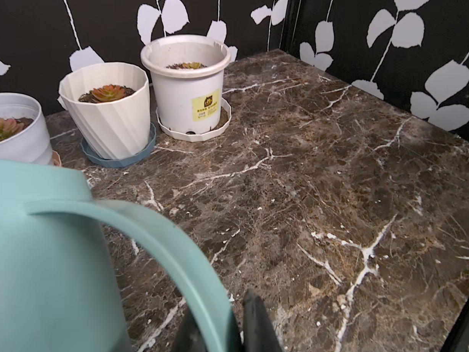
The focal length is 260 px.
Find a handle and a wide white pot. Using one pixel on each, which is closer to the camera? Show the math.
Handle: pixel (183, 254), depth: about 7.6 cm
Wide white pot: pixel (188, 90), depth: about 45.5 cm
Comparison: 7.6 < 45.5
Closer: handle
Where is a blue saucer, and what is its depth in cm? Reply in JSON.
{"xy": [109, 163], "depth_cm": 45.0}
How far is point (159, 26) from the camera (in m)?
0.646
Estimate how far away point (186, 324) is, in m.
0.076
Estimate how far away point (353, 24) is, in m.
0.754
